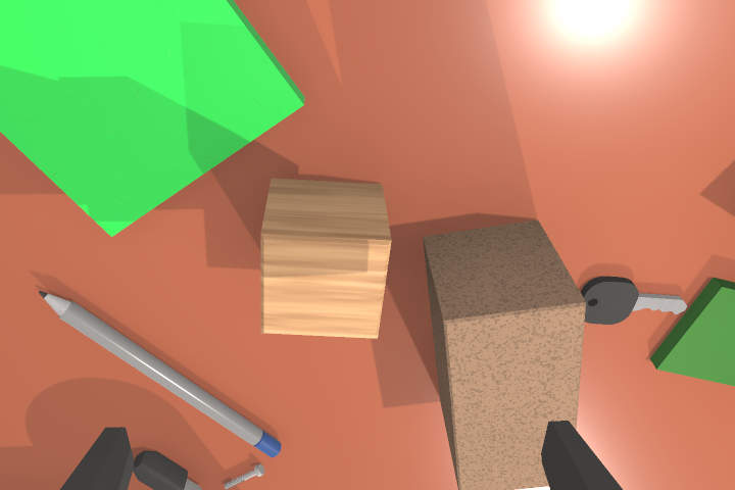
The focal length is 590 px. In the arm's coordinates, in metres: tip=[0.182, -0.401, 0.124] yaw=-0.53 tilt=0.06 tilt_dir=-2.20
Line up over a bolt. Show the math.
Bolt: pixel (249, 475)
Where the gripper would land: (334, 268)
Offset right in the image: about -0.046 m
Offset up in the image: about -0.155 m
Image right, in the arm's axes = (cos(yaw), sin(yaw)) = (cos(-0.53), sin(-0.53)) = (0.863, -0.506)
Image up, in the arm's axes = (-sin(yaw), cos(yaw)) = (0.506, 0.863)
Move = offset right * image right + offset up * image up = -0.046 * (0.863, -0.506) + (-0.155) * (0.506, 0.863) = (-0.118, -0.110) m
Target = tip + move = (0.182, -0.401) + (-0.118, -0.110) = (0.064, -0.511) m
Distance to move = sqrt((-0.118)^2 + (-0.110)^2) = 0.161 m
Lined up to begin with (within 0.02 m)? 0.161 >= 0.02, so no
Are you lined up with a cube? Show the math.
Cube: pixel (324, 258)
Where the gripper would land: (334, 268)
Offset right in the image: about -0.003 m
Offset up in the image: about 0.004 m
Image right, in the arm's axes = (cos(yaw), sin(yaw)) = (cos(-0.53), sin(-0.53)) = (0.863, -0.506)
Image up, in the arm's axes = (-sin(yaw), cos(yaw)) = (0.506, 0.863)
Move = offset right * image right + offset up * image up = -0.003 * (0.863, -0.506) + 0.004 * (0.506, 0.863) = (-0.001, 0.005) m
Target = tip + move = (0.182, -0.401) + (-0.001, 0.005) = (0.181, -0.396) m
Distance to move = sqrt((-0.001)^2 + 0.005^2) = 0.005 m
Lined up (within 0.02 m)? 0.005 < 0.02, so yes
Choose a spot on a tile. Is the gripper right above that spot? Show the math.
Tile: pixel (111, 89)
Where the gripper would land: (334, 268)
Offset right in the image: about -0.071 m
Offset up in the image: about 0.049 m
Image right, in the arm's axes = (cos(yaw), sin(yaw)) = (cos(-0.53), sin(-0.53)) = (0.863, -0.506)
Image up, in the arm's axes = (-sin(yaw), cos(yaw)) = (0.506, 0.863)
Move = offset right * image right + offset up * image up = -0.071 * (0.863, -0.506) + 0.049 * (0.506, 0.863) = (-0.036, 0.078) m
Target = tip + move = (0.182, -0.401) + (-0.036, 0.078) = (0.146, -0.323) m
Distance to move = sqrt((-0.036)^2 + 0.078^2) = 0.086 m
Lined up (within 0.02 m)? 0.086 >= 0.02, so no
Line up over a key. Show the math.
Key: pixel (622, 300)
Where the gripper would land: (334, 268)
Offset right in the image: about 0.116 m
Offset up in the image: about -0.044 m
Image right, in the arm's axes = (cos(yaw), sin(yaw)) = (cos(-0.53), sin(-0.53)) = (0.863, -0.506)
Image up, in the arm's axes = (-sin(yaw), cos(yaw)) = (0.506, 0.863)
Move = offset right * image right + offset up * image up = 0.116 * (0.863, -0.506) + (-0.044) * (0.506, 0.863) = (0.078, -0.097) m
Target = tip + move = (0.182, -0.401) + (0.078, -0.097) = (0.260, -0.498) m
Distance to move = sqrt(0.078^2 + (-0.097)^2) = 0.124 m
Lined up to begin with (within 0.02 m)? 0.124 >= 0.02, so no
